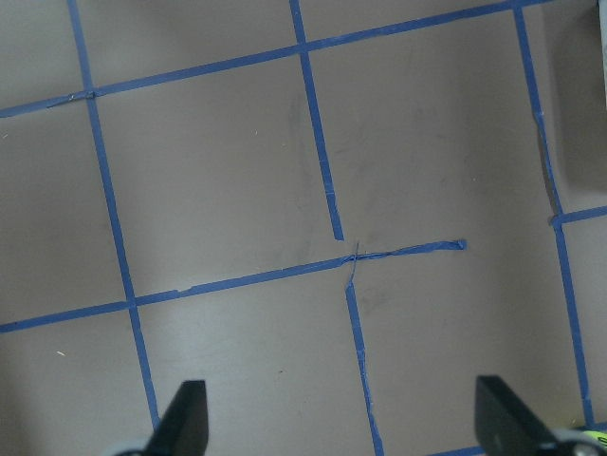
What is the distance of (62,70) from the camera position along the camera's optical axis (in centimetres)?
48.7

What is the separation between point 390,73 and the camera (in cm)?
48.0

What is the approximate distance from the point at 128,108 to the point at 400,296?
36.7cm

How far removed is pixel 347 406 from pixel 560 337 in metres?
0.249

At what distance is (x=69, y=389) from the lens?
503 millimetres

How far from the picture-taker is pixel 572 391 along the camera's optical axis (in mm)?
493

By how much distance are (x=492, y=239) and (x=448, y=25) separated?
23.9 cm

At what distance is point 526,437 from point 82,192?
0.498 meters

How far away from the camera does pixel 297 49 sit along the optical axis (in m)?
0.481

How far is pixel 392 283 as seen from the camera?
0.490m

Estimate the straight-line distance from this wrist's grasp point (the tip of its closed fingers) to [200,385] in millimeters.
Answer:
50

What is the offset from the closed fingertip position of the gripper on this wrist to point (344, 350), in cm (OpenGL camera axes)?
(3.3, -7.8, -33.5)

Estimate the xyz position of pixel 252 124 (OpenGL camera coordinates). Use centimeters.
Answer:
(-5.7, 11.5, -48.5)

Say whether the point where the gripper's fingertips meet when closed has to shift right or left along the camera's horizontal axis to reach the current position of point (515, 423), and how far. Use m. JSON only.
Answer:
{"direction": "right", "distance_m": 0.044}

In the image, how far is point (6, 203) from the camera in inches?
19.46

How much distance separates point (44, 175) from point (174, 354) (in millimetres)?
249

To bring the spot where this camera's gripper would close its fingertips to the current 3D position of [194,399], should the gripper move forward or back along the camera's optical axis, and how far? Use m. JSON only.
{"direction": "back", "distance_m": 0.029}

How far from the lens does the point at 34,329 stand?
500mm

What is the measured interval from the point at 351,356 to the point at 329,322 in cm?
4.6

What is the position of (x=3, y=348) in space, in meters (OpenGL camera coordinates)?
(-0.346, -0.136, -0.502)

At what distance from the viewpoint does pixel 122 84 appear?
0.486 meters

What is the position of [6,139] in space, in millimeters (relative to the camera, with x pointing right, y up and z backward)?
(-335, 101, -491)
